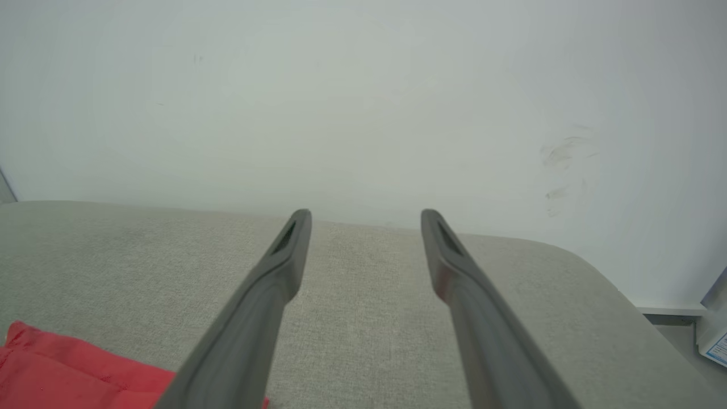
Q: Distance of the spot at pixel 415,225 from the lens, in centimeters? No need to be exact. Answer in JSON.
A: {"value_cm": 66}
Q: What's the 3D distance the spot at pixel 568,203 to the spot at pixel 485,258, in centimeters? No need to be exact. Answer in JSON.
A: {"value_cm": 35}
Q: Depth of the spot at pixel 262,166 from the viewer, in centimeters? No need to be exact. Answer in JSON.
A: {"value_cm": 63}
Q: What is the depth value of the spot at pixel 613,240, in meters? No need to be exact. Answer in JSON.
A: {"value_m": 0.63}
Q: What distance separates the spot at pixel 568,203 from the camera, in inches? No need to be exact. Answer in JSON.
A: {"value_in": 24}
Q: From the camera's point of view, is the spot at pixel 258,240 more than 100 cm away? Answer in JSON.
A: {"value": false}
